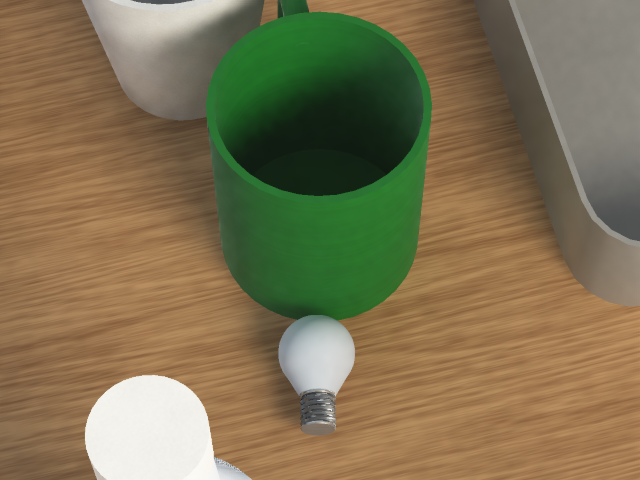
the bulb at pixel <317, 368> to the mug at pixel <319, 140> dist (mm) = 111
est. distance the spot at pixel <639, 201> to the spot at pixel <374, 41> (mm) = 145
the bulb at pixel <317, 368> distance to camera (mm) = 633
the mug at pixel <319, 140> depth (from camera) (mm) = 698
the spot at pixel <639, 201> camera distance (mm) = 693
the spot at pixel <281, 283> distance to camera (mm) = 646
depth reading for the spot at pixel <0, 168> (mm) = 704
